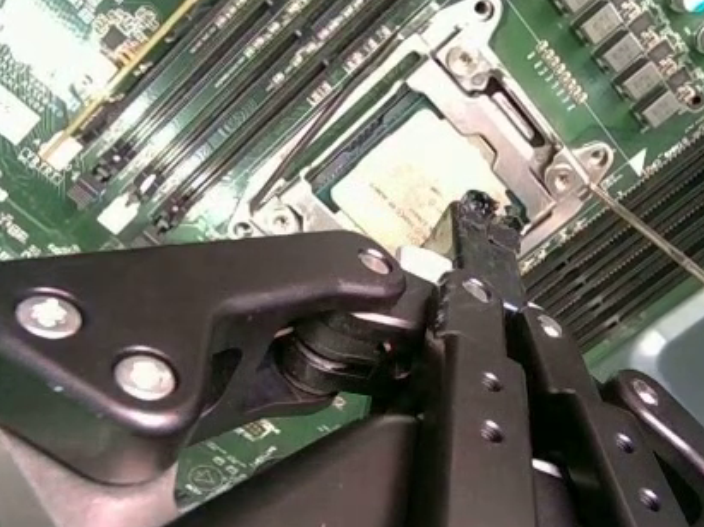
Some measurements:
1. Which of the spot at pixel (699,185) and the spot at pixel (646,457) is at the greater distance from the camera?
The spot at pixel (699,185)
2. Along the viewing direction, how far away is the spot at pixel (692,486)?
10.0 cm
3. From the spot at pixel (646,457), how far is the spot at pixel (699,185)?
13.6 cm
